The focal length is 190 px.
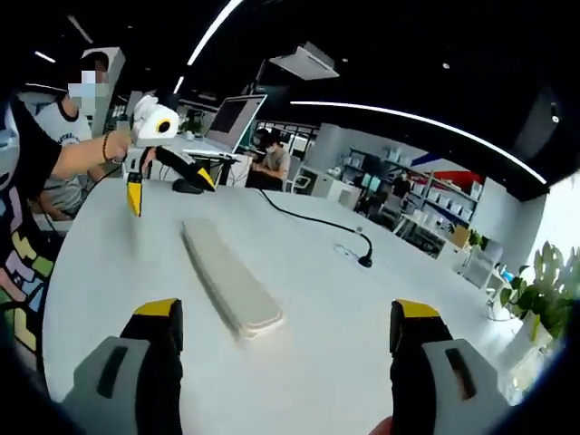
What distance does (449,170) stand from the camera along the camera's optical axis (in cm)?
331.5

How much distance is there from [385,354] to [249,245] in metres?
0.303

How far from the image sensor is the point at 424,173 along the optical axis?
377.3cm

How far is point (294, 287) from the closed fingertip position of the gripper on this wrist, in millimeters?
166

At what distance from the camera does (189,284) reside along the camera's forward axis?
0.213 meters

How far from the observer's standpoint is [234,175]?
211.6 cm

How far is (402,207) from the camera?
3928 mm

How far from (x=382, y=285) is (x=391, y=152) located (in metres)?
5.056

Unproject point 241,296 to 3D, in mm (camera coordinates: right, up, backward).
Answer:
(-52, -90, -197)

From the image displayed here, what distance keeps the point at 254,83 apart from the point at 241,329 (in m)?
0.879

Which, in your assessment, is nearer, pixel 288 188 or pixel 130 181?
pixel 130 181

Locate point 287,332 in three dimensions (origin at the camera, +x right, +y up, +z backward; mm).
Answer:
(0, -137, -197)

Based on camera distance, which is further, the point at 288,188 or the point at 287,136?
the point at 287,136

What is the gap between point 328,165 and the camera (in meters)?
5.196

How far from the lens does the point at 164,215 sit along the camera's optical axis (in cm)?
34.2

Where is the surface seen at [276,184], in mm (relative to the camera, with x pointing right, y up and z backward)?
(-141, 414, -2417)

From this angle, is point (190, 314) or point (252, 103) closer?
point (190, 314)

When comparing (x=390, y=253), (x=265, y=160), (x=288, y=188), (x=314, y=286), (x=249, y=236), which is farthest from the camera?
(x=288, y=188)

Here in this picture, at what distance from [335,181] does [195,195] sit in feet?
10.144

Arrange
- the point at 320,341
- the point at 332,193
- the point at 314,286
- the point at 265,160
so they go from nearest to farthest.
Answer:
the point at 320,341, the point at 314,286, the point at 265,160, the point at 332,193

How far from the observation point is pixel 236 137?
0.615 metres

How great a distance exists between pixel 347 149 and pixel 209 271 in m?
5.426

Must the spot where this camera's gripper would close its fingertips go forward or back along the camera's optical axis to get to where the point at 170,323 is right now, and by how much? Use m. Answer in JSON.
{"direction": "back", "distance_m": 0.057}

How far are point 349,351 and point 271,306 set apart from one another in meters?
0.117

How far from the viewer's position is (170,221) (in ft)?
1.084

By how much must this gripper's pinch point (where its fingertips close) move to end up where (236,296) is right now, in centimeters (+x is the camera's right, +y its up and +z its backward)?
(-6.8, -3.3, -6.7)

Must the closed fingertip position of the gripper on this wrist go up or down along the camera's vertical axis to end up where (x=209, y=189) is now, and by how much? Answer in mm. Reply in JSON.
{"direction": "up", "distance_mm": 104}
